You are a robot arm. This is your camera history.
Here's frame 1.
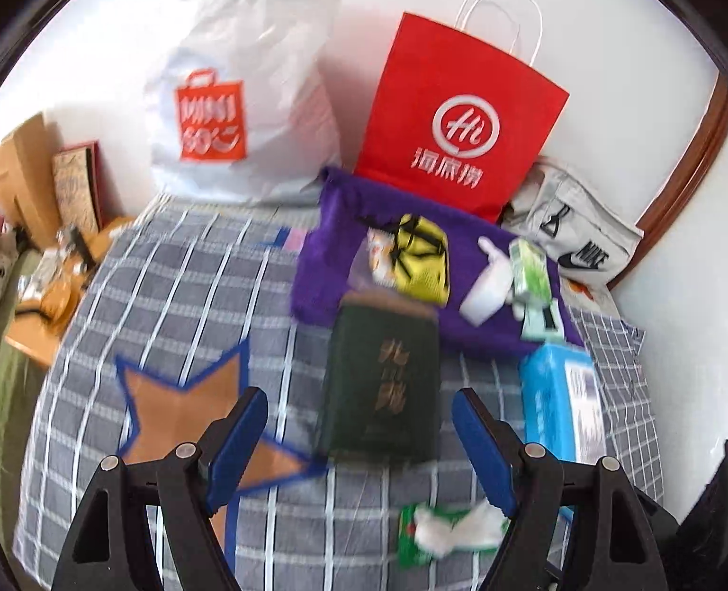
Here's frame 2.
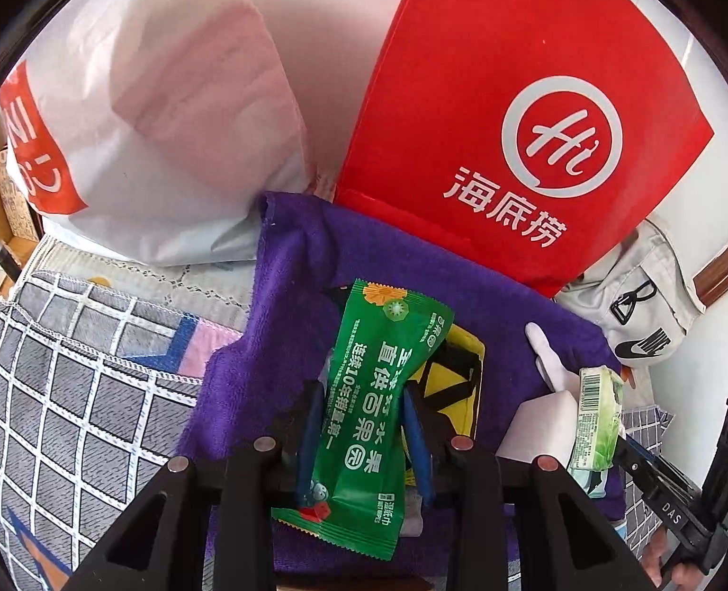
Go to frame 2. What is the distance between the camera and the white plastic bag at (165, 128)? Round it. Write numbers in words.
Eight centimetres
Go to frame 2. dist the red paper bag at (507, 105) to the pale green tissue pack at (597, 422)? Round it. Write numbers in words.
Twenty centimetres
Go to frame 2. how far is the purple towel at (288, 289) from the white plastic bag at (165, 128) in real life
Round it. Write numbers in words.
Eleven centimetres
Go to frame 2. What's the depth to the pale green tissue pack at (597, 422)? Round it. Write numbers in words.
Thirteen centimetres
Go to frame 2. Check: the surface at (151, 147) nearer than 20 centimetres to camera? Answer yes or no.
Yes
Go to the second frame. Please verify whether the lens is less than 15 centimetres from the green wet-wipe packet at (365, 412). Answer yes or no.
Yes
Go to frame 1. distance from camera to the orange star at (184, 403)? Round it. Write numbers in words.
Nineteen centimetres
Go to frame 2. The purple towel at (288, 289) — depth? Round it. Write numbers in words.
Sixteen centimetres
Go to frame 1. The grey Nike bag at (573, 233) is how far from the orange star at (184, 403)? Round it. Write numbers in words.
Fifty-six centimetres
